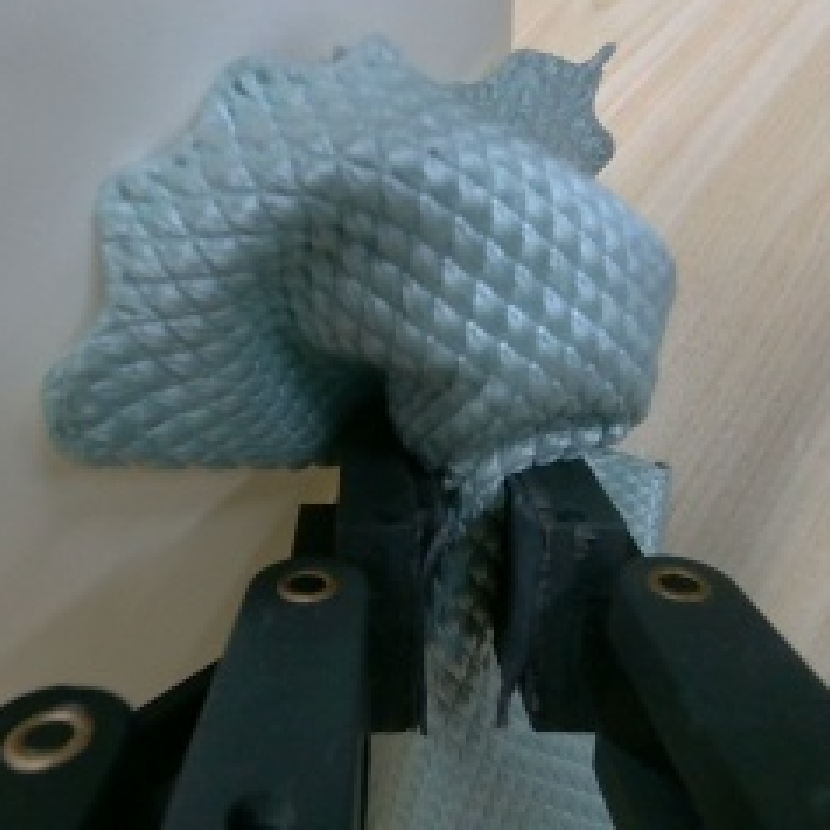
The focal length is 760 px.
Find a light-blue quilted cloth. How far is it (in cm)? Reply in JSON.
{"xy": [372, 243], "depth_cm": 8.1}
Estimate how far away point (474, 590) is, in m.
0.090
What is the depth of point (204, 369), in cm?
8.8
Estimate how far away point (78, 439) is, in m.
0.087
